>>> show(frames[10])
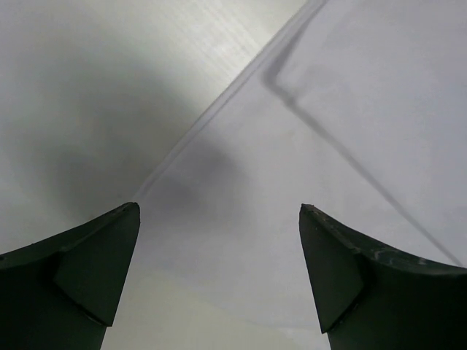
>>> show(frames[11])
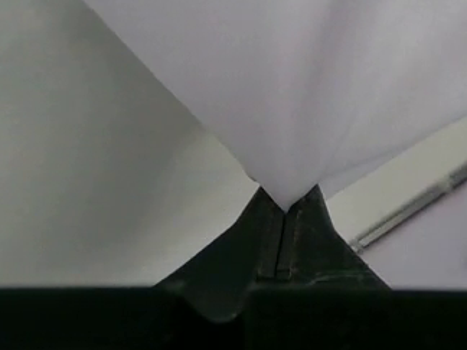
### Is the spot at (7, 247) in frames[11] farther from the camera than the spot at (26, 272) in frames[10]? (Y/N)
Y

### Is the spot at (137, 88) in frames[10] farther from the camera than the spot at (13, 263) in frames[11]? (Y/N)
N

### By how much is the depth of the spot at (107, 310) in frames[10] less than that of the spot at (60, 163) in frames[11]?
11.4 centimeters

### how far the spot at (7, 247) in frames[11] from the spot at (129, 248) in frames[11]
approx. 4.9 centimeters

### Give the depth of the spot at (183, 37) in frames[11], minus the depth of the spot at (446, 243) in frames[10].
-7.7 centimeters

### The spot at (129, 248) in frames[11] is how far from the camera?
approx. 26.4 centimeters

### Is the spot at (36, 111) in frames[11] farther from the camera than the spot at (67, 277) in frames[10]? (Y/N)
Y

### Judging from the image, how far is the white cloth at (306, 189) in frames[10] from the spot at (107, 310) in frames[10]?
approx. 17.6 centimeters

